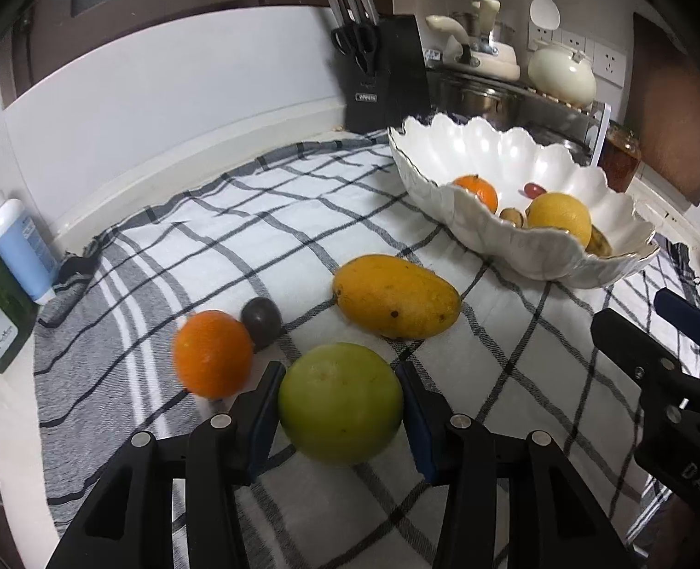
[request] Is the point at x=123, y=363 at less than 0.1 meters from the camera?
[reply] nope
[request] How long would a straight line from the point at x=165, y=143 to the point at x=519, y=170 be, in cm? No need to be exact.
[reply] roughly 47 centimeters
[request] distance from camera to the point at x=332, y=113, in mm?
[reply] roughly 445 millimeters
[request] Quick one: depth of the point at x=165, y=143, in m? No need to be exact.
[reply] roughly 0.29 meters
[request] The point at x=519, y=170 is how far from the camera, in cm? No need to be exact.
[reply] roughly 31 centimeters
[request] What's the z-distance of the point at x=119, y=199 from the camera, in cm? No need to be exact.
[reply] roughly 26 centimeters
